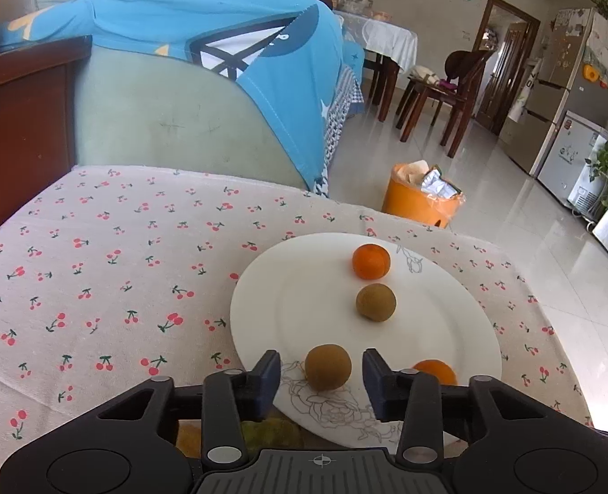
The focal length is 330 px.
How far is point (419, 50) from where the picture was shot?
3656mm

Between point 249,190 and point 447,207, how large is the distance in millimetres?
531

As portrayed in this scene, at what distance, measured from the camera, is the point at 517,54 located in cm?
344.6

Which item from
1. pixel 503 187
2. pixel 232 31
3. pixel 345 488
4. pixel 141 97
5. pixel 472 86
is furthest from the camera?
pixel 503 187

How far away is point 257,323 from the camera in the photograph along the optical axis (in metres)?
0.211

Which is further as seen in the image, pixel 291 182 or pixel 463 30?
pixel 463 30

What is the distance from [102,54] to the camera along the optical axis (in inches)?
11.54

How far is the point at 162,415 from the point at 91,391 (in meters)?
0.125

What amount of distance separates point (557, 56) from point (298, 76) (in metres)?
3.291

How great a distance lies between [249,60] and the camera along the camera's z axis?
0.961ft

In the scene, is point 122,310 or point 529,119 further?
point 529,119

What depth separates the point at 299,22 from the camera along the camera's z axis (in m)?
0.271

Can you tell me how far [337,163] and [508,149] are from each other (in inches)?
100.18

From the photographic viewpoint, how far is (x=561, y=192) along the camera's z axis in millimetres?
2037

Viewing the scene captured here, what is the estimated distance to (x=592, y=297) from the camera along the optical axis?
1.084 meters

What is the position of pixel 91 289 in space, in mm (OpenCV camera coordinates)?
(-158, 28, 210)

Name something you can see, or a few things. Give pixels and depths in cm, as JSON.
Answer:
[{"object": "white plate", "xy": [278, 290], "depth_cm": 24.2}, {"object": "brown kiwi", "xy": [327, 367], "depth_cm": 17.4}, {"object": "orange bin", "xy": [421, 196], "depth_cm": 71.5}, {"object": "cherry-print cloth", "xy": [99, 254], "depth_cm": 24.2}]

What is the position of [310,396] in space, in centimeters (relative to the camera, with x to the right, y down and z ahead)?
(0.3, 8.3, 17.3)
